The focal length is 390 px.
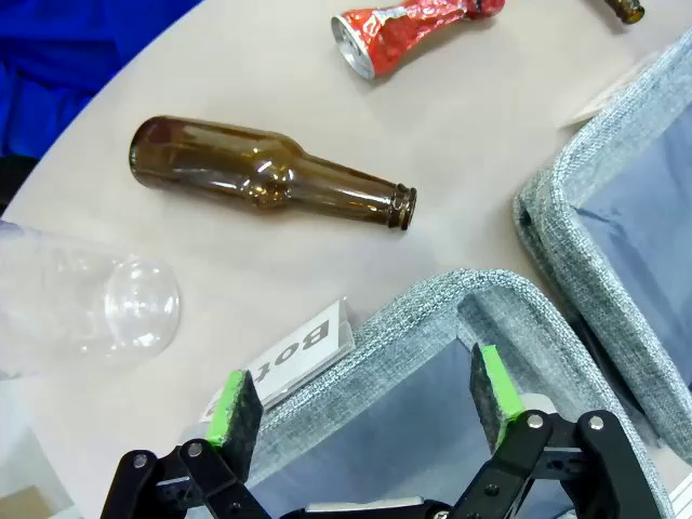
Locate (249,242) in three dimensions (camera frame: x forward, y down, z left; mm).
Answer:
(266, -16, 67)

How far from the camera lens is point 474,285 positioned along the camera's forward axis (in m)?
0.169

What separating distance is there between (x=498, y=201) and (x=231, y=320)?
0.198m

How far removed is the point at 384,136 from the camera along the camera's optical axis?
25.8 centimetres

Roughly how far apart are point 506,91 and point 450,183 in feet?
0.282

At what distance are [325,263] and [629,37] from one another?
1.080ft

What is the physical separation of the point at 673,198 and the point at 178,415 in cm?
40.6

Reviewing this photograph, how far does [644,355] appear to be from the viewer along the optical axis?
0.139 meters

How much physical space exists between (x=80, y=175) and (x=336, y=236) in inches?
9.81

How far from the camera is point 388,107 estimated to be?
0.260m

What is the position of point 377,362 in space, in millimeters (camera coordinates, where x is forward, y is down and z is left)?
(177, 45, -14)

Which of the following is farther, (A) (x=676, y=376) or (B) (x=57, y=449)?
(B) (x=57, y=449)

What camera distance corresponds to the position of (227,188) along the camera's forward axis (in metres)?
0.236

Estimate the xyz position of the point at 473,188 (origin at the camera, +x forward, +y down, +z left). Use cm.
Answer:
(24.7, -5.1, -8.4)

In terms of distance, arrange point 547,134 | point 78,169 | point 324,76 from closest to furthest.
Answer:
point 547,134, point 324,76, point 78,169

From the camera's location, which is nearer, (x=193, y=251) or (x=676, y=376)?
(x=676, y=376)

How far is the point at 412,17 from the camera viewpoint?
220 millimetres

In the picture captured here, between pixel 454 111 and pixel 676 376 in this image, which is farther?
pixel 454 111

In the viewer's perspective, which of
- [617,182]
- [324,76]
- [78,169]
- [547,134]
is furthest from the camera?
[78,169]

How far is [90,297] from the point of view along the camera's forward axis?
0.283 meters

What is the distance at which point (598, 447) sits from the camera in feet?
0.248

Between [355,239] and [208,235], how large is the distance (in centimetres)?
10.7

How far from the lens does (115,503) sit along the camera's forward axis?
70 millimetres
